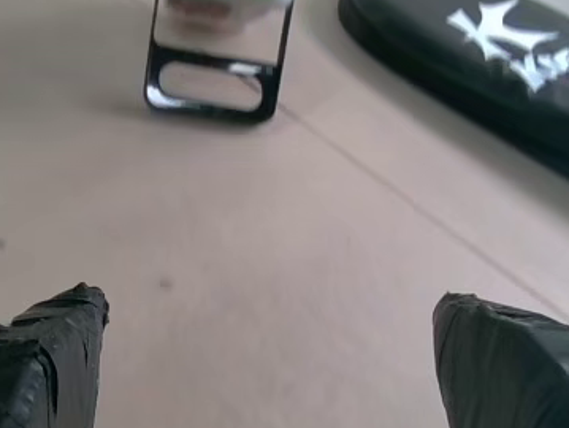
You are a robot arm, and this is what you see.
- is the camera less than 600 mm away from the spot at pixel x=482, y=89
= Yes.
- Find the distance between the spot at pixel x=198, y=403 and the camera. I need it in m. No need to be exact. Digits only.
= 0.23
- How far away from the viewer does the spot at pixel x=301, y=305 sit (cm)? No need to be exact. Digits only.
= 28
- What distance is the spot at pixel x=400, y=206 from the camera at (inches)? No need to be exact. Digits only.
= 14
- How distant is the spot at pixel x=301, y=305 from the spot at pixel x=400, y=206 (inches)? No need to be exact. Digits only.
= 4
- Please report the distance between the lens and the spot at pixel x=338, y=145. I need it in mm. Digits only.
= 393
